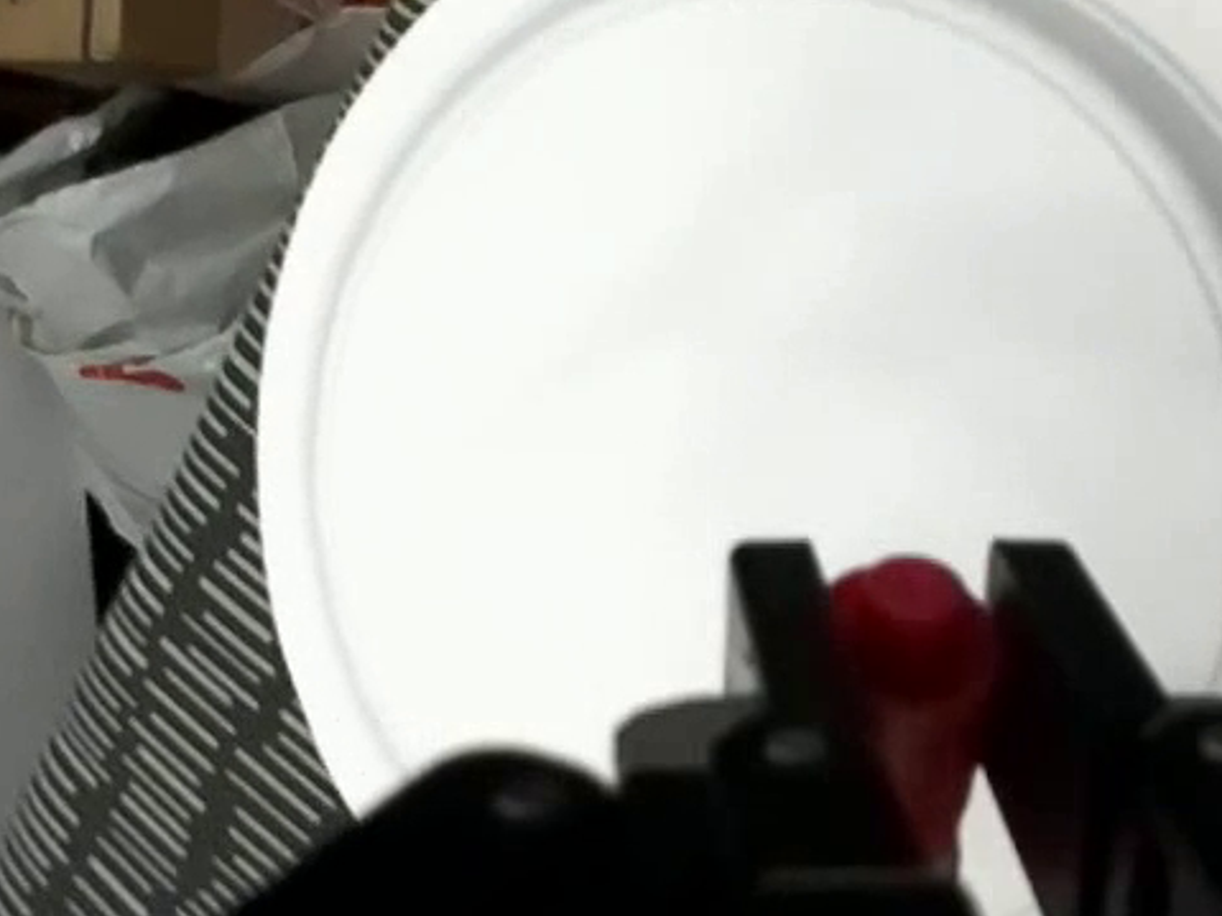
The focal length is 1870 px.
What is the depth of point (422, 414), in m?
0.426
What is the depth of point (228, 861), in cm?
46.2
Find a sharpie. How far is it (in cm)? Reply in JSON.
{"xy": [914, 639], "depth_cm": 15.3}
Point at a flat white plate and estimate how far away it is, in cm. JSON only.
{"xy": [802, 228], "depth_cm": 37.7}
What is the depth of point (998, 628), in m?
0.157
